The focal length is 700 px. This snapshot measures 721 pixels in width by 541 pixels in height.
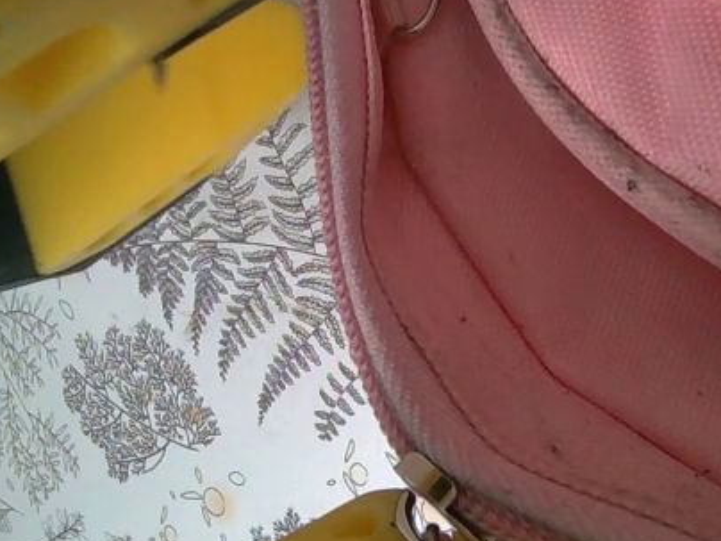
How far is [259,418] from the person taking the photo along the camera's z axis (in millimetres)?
204

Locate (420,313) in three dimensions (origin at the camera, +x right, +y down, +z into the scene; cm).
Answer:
(0.8, 0.6, 9.4)

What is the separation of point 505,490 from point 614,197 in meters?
0.06

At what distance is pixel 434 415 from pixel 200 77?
7.6 centimetres

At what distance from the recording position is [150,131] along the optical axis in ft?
0.41

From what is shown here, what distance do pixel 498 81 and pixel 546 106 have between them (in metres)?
0.01

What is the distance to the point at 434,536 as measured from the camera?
7.6 cm

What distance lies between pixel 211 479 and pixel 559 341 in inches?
5.92

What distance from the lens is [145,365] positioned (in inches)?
9.08

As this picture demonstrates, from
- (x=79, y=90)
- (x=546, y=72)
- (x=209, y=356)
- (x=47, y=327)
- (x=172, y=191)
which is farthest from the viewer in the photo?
(x=47, y=327)

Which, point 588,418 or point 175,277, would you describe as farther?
point 175,277

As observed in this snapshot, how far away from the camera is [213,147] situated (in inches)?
4.96

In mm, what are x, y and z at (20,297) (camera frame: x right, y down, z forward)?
(-125, 10, 268)

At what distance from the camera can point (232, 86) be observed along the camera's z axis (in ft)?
0.41

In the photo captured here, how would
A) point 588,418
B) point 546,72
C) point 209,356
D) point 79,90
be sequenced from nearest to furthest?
1. point 79,90
2. point 588,418
3. point 546,72
4. point 209,356

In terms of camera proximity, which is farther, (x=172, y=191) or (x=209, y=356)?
(x=209, y=356)

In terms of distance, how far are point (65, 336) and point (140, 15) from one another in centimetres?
21.9

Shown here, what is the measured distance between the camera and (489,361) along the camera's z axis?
3.61 inches

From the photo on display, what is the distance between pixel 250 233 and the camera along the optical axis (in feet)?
0.66

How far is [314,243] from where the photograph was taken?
0.19 m

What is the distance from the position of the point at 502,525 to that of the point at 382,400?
2.1 centimetres

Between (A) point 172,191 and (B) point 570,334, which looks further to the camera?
(A) point 172,191

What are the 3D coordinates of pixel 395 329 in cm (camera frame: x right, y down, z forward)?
(0.5, 0.8, 9.0)
